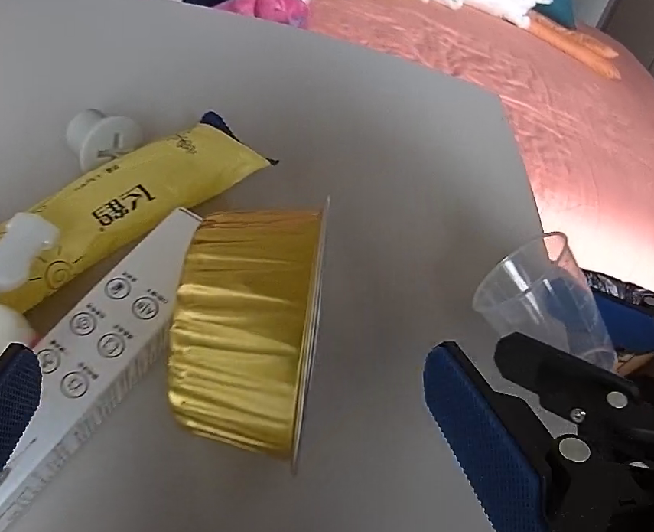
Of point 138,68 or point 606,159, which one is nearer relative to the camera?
point 138,68

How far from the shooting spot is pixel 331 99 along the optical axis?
28.0cm

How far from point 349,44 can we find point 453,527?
31.9cm

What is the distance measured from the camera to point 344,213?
227mm

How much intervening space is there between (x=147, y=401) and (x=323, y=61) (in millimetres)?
252

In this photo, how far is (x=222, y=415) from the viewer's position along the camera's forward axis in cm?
10.3

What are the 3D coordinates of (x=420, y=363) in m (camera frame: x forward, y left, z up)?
(0.192, -0.040, -0.041)

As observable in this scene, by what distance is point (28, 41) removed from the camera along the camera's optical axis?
0.787 ft

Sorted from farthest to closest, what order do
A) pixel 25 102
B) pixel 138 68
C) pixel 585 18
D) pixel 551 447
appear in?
pixel 585 18 → pixel 138 68 → pixel 25 102 → pixel 551 447

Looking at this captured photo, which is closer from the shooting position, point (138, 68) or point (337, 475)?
point (337, 475)

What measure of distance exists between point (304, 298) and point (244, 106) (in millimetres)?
186

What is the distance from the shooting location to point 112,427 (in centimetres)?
14.0

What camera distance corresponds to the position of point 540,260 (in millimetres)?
151

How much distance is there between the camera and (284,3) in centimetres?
40.6

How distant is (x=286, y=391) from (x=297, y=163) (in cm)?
16.1

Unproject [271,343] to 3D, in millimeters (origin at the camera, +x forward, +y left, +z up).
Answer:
(99, 11, -16)

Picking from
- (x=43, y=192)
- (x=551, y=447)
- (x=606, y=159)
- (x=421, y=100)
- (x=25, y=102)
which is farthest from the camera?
(x=606, y=159)

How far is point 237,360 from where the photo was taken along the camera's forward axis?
10.0cm

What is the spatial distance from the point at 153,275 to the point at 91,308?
24mm

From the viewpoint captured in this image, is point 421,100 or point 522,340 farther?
point 421,100

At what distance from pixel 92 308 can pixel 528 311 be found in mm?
142

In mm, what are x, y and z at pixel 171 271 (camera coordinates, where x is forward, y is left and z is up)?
(150, 51, -2)

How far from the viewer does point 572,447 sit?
0.075m
